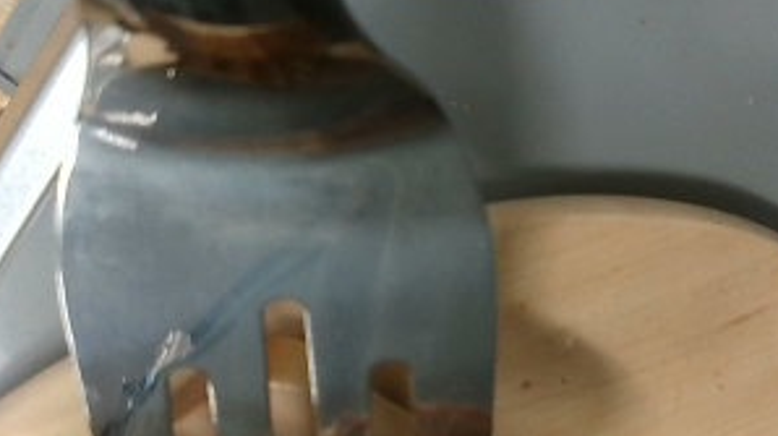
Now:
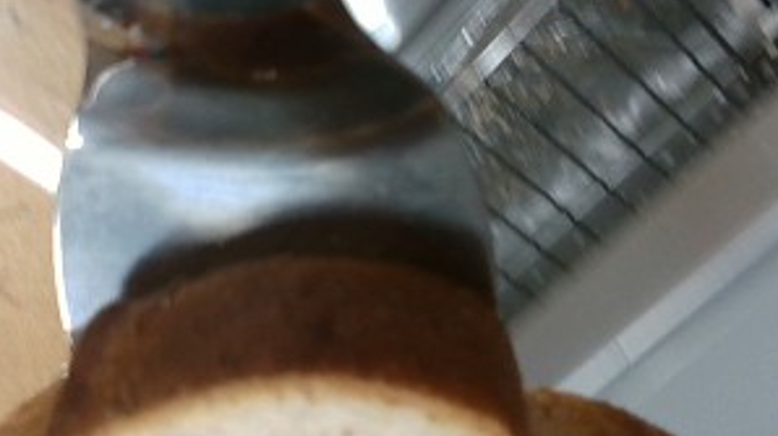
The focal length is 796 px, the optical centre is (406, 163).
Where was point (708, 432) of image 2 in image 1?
out of view
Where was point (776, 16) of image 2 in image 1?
out of view
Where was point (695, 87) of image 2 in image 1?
out of view
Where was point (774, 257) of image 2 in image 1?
out of view
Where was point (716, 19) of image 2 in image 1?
out of view
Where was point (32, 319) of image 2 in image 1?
out of view
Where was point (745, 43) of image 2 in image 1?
out of view
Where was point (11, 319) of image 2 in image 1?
out of view
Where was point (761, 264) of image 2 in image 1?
out of view
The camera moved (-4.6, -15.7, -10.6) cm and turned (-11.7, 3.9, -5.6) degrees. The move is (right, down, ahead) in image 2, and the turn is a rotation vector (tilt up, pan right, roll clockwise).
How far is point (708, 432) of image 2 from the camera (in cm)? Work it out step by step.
Match in image 1: out of view, so can't triangulate
Estimated depth ≈ 20.7 cm
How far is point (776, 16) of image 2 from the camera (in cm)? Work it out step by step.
Match in image 1: out of view, so can't triangulate
Estimated depth ≈ 33.0 cm
